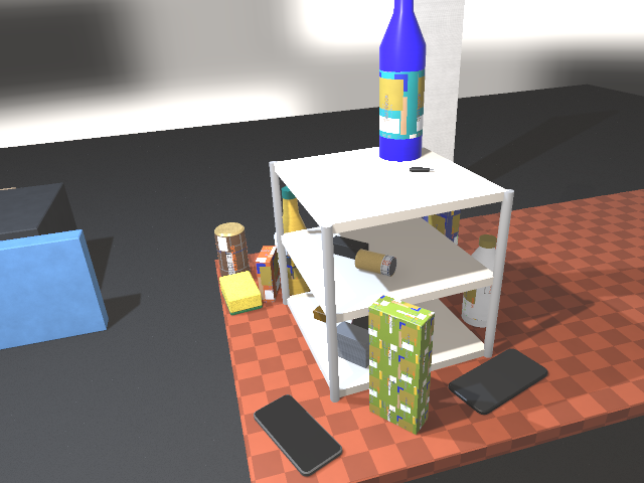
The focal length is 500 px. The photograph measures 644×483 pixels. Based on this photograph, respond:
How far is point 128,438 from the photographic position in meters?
1.535

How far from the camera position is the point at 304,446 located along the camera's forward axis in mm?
705

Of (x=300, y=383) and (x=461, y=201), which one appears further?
(x=300, y=383)

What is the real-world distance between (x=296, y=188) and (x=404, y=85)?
247 millimetres

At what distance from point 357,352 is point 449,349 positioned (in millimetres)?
165

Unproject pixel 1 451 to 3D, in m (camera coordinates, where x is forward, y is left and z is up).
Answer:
(1.514, 0.969, -0.634)

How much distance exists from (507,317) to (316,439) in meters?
0.462

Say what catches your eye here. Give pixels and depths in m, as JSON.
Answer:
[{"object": "sponge", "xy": [240, 293], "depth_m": 1.017}, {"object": "box", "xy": [347, 247], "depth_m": 0.864}, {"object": "phone", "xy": [298, 435], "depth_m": 0.723}]

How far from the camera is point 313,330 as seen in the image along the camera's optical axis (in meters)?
0.931

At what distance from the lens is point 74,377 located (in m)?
1.793

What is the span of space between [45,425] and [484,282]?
4.887ft

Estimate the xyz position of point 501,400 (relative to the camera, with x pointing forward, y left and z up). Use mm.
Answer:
(763, -274, -243)

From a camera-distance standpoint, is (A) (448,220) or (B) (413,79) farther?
(A) (448,220)

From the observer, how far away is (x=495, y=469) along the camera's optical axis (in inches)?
54.19

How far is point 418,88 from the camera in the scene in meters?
0.824

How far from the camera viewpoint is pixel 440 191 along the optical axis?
0.742 m

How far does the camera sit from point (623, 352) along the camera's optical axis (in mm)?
858

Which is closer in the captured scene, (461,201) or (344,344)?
(461,201)
